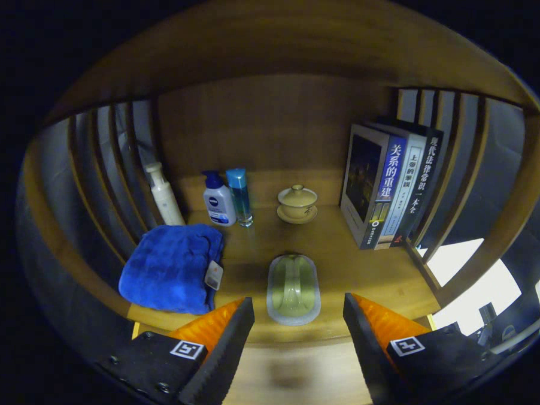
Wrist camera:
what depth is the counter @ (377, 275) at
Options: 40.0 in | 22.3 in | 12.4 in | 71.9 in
12.4 in

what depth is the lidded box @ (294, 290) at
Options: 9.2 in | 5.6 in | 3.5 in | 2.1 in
9.2 in

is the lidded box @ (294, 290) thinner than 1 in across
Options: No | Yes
No

